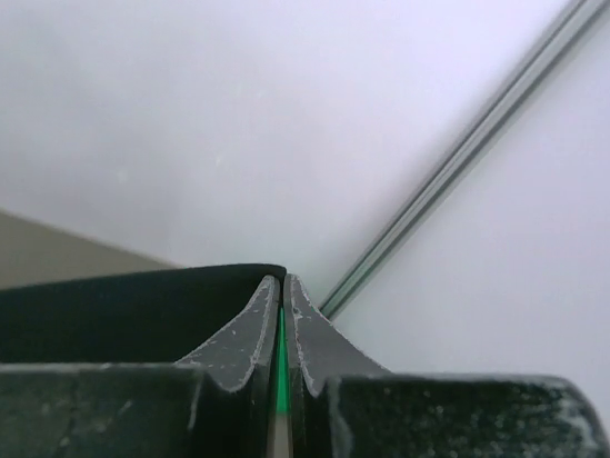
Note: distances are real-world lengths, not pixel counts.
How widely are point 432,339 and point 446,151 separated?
0.264 meters

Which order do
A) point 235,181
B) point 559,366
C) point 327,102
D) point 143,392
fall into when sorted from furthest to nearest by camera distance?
point 235,181
point 327,102
point 559,366
point 143,392

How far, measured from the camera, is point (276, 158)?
635mm

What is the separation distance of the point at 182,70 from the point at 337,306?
507 millimetres

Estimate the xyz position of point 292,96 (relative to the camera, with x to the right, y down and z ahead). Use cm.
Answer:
(-1.6, -17.3, 56.6)

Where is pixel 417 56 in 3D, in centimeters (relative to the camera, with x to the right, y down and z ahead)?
(13.7, -21.1, 53.1)

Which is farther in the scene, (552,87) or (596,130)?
(552,87)

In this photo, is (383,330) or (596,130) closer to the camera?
(596,130)

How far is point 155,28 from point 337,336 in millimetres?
521

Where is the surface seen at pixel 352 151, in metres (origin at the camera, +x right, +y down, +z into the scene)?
(0.068, -0.111, 0.626)

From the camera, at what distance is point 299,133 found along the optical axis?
1.988 ft

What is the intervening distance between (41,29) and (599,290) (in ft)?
2.213

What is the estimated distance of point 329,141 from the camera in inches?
24.19

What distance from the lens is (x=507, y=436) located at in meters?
0.032

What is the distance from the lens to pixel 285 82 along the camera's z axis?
1.819ft

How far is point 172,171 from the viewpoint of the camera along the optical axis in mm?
653

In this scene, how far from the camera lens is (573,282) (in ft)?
1.463

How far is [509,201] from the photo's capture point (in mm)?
542

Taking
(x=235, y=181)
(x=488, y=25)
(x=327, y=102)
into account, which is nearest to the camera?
(x=488, y=25)

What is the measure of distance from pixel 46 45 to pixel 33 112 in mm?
108

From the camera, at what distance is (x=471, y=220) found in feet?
1.918

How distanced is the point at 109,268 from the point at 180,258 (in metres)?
0.123
